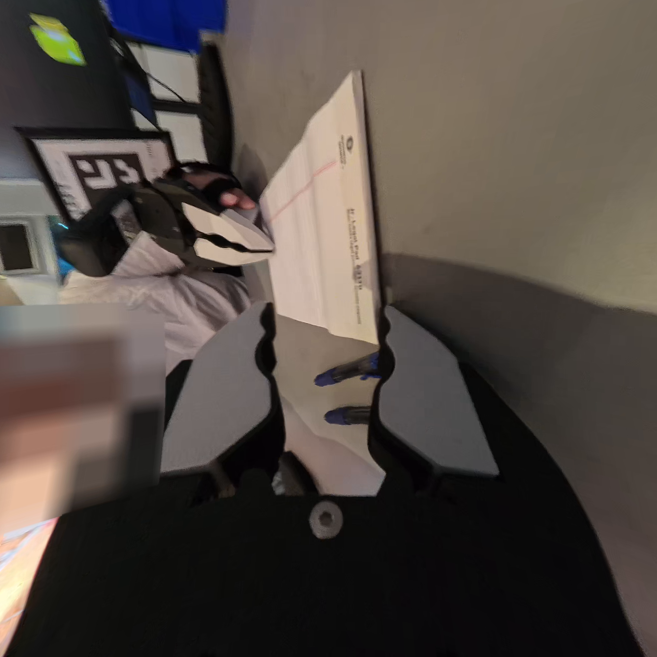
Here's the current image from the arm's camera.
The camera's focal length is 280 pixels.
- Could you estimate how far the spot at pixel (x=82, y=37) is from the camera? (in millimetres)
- 1229 millimetres
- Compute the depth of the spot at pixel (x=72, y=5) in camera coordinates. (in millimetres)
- 1122 millimetres
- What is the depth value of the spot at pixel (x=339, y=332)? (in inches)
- 7.7 inches
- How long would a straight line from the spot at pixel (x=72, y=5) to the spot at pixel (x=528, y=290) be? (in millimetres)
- 1998 millimetres
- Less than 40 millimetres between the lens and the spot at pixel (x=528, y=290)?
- no
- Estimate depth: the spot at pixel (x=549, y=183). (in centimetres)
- 7.2 centimetres
